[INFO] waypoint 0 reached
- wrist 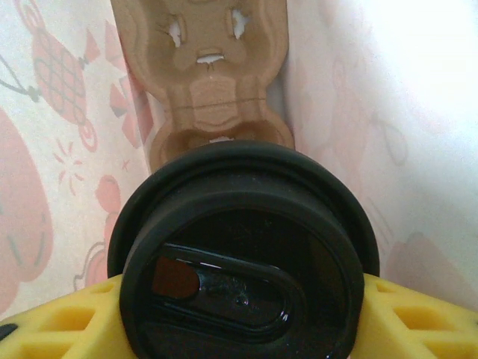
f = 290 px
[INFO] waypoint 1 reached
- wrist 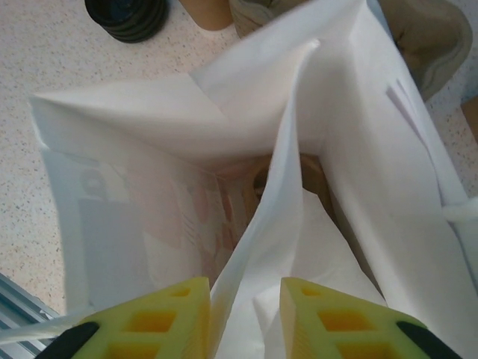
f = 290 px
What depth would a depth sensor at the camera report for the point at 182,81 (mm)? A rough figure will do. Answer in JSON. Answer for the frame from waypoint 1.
{"result_mm": 99}
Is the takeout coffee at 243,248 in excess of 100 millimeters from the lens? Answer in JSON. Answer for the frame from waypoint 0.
{"result": false}
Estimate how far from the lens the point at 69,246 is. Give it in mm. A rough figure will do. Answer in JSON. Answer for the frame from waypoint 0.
{"result_mm": 122}
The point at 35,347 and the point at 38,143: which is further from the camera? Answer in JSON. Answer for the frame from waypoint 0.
{"result": "point at 38,143"}
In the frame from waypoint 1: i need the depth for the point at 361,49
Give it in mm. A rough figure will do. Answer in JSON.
{"result_mm": 89}
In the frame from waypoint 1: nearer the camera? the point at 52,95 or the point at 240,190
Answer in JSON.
{"result": "point at 52,95"}
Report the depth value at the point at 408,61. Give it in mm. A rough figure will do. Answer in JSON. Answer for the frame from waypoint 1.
{"result_mm": 274}
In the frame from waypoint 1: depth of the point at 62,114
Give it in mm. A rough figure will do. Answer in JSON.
{"result_mm": 102}
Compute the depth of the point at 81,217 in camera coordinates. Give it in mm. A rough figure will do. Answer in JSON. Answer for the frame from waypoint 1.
{"result_mm": 104}
